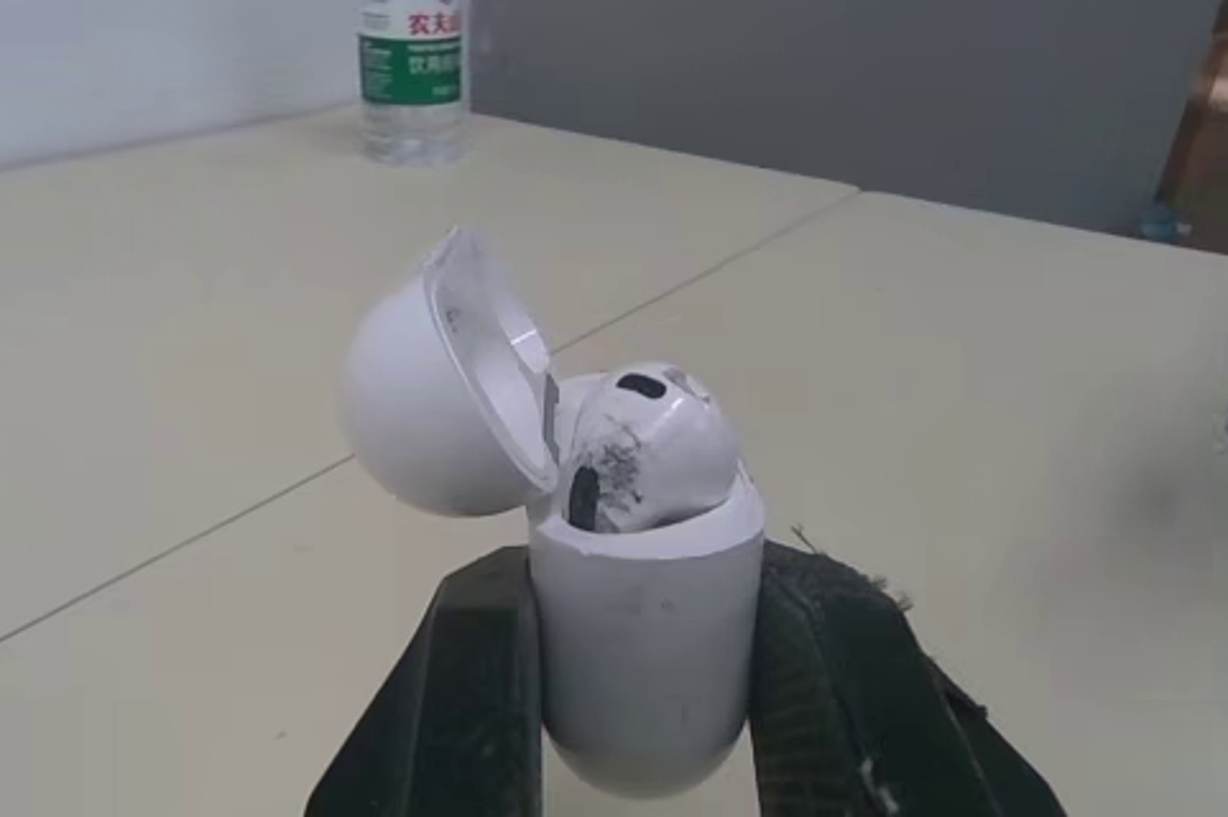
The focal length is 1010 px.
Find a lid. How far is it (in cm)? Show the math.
Location: (448, 386)
Edge pixels: (386, 298), (519, 504)
Span in pixels = sqrt((519 - 386)^2 + (504 - 298)^2) = 245 px
Actual span: about 1.9 cm
Distance from the camera = focal length * actual span / span in pixels = 1010 * 1.9 / 245 = 7.8 cm
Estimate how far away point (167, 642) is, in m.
0.229
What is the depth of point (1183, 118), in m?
0.650
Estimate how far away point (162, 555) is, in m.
0.257
